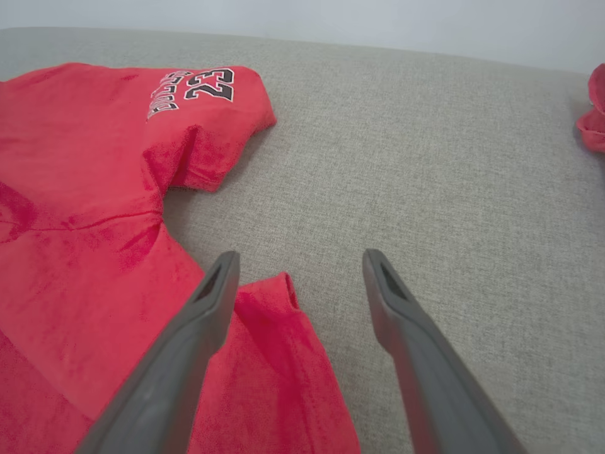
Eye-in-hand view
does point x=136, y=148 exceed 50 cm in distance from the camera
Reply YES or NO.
NO
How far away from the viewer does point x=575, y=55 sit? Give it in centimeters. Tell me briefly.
The z-distance from the camera to point x=575, y=55 is 38.4 cm.
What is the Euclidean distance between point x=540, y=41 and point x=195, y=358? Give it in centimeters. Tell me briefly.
distance from point x=540, y=41 to point x=195, y=358 is roughly 52.7 cm
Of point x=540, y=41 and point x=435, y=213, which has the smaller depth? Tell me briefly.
Between point x=540, y=41 and point x=435, y=213, the one more in the foreground is point x=435, y=213.
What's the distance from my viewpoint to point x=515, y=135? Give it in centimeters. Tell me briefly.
From the viewpoint of this photo, point x=515, y=135 is 22.3 cm away.
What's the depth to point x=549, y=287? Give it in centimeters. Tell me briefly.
Looking through the camera, point x=549, y=287 is about 15.6 cm away.
